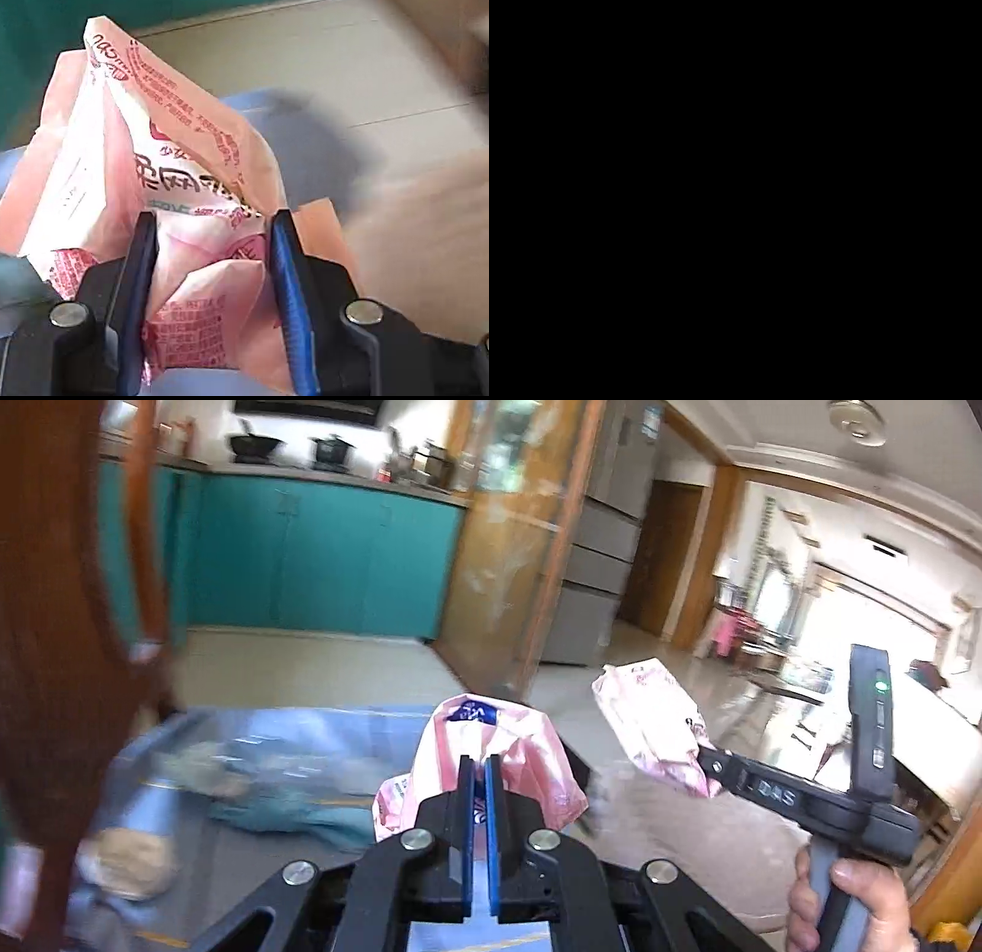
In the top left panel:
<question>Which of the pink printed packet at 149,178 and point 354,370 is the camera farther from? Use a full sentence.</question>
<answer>Looking at the pink printed packet at 149,178 and point 354,370, the one further back is the pink printed packet at 149,178.</answer>
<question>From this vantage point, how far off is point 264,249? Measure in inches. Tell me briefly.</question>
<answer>Looking through the camera, point 264,249 is about 4.2 inches away.</answer>
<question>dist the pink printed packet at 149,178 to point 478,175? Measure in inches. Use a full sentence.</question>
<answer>The segment joining the pink printed packet at 149,178 and point 478,175 has a length of 7.9 inches.</answer>
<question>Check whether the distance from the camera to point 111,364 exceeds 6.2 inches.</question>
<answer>nope</answer>
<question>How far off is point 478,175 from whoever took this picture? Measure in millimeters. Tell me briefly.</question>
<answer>Point 478,175 lies at roughly 241 millimeters from the camera.</answer>
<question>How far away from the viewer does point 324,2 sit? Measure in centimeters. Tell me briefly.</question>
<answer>The depth of point 324,2 is 167.5 centimeters.</answer>
